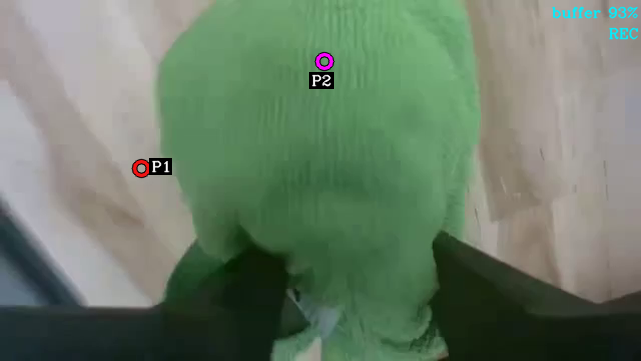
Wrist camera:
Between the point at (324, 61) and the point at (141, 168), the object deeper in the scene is the point at (141, 168).
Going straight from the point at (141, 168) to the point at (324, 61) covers 12.4 centimetres.
